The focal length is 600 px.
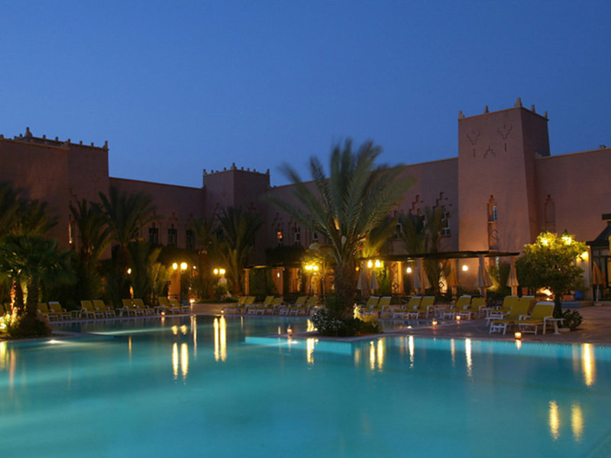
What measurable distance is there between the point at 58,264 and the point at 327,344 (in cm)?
756

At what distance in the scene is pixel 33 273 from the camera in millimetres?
15086

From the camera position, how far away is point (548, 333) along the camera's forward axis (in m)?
13.0

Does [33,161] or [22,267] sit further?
[33,161]

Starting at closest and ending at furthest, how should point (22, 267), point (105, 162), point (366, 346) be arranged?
point (366, 346)
point (22, 267)
point (105, 162)

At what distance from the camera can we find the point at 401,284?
29.5 m

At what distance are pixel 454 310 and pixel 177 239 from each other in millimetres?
21253

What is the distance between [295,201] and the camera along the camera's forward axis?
34344 millimetres

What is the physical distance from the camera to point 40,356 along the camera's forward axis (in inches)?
498

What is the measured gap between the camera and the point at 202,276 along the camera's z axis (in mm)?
32375

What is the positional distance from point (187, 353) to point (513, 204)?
1841 cm

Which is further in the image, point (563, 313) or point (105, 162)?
point (105, 162)

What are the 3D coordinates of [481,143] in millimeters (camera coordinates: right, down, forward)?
(8021, -3915, 27469)

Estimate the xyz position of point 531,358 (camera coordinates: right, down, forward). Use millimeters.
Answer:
(3931, 2255, 10500)

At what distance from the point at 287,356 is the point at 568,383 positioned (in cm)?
523

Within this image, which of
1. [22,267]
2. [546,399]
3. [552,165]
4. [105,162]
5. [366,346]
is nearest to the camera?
[546,399]

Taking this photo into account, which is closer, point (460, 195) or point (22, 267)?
point (22, 267)

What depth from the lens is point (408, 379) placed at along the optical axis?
8.77 m

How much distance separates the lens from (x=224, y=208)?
3669 centimetres

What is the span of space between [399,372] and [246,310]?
53.2 feet

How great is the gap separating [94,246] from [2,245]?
11.4 meters

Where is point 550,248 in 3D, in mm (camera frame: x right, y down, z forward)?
(5317, 423, 13094)

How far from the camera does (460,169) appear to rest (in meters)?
28.2
